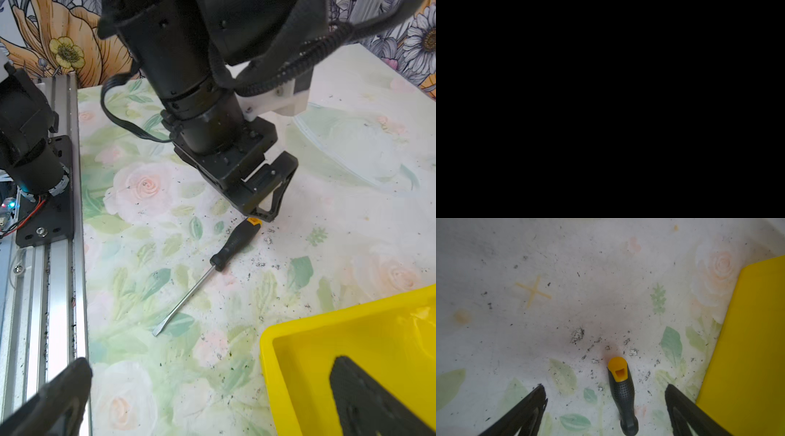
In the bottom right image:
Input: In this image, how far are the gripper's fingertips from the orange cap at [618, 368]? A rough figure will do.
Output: My estimate: 0.03 metres.
